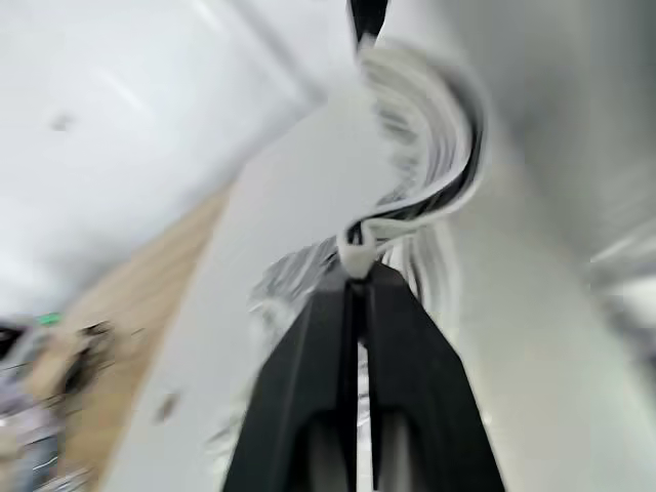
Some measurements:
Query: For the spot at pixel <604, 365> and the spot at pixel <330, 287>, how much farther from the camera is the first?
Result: Approximately 4.3 in.
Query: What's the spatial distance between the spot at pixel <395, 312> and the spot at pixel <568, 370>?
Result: Approximately 7.5 in.
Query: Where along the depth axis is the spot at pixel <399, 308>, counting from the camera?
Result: Approximately 2.7 in.
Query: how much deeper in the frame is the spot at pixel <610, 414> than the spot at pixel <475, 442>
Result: Approximately 4.8 in.
